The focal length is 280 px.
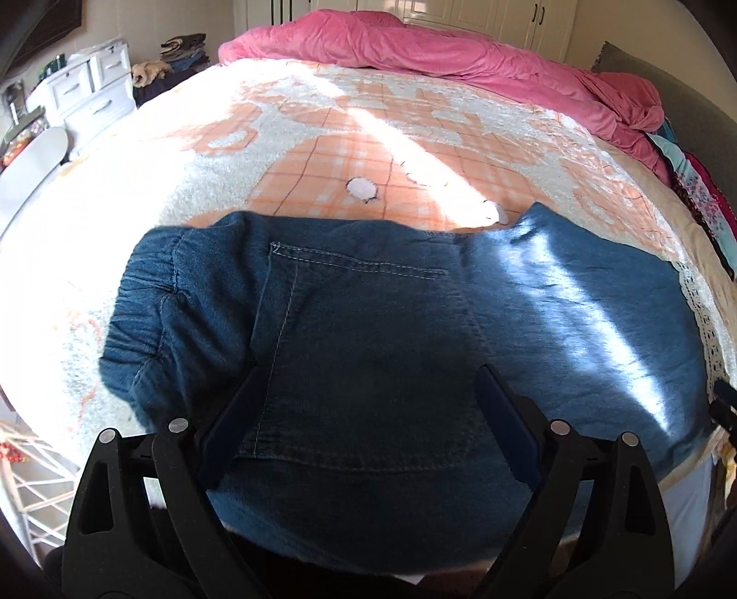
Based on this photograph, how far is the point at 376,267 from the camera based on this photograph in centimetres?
14.2

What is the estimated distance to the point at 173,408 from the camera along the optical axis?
0.076m

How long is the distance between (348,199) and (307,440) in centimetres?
16.9

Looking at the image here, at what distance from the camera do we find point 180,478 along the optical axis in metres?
0.045

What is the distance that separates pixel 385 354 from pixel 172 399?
0.089m

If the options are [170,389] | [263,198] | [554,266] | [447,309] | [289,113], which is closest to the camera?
[170,389]

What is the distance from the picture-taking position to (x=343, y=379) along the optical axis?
0.111 meters

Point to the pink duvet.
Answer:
(461, 51)

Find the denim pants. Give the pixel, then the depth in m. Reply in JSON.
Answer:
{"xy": [369, 332], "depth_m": 0.126}

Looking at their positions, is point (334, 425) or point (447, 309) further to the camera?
point (447, 309)

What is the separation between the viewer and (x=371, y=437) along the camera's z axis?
0.100 m

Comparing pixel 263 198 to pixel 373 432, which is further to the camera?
pixel 263 198

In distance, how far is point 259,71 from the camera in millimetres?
466

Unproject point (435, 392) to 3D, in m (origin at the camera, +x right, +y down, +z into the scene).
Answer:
(0.029, 0.044, 0.117)

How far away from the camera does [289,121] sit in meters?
0.294

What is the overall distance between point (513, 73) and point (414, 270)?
0.817 metres

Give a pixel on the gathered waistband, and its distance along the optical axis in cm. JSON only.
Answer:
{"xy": [138, 300], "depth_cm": 8.8}

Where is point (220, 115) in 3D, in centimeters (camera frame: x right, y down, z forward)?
(-21.6, -25.9, 31.5)

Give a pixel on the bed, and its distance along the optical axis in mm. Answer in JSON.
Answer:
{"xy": [138, 194], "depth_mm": 205}

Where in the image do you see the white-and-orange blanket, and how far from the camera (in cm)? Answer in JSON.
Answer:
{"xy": [323, 152], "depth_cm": 24.9}

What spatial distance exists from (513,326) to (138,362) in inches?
6.94

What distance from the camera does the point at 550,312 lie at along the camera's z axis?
148mm
